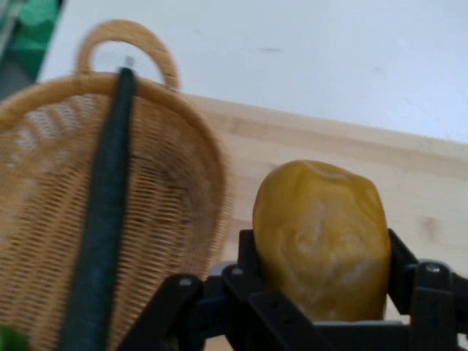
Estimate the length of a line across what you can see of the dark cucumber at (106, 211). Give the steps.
True size ≈ 3.2 cm
Edges: (86, 208), (124, 214)
Size in pixels = √((124 − 86)² + (214 − 208)²) = 38 px
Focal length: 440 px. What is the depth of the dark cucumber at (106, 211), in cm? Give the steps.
Distance = focal length × true size ÷ size in pixels = 440 × 3.2 ÷ 38 = 37.1 cm
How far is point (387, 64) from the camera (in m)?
0.52
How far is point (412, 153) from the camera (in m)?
0.45
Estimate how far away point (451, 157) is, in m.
0.45
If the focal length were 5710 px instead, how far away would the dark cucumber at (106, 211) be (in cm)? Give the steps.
Distance = focal length × true size ÷ size in pixels = 5710 × 3.2 ÷ 38 = 480.8 cm
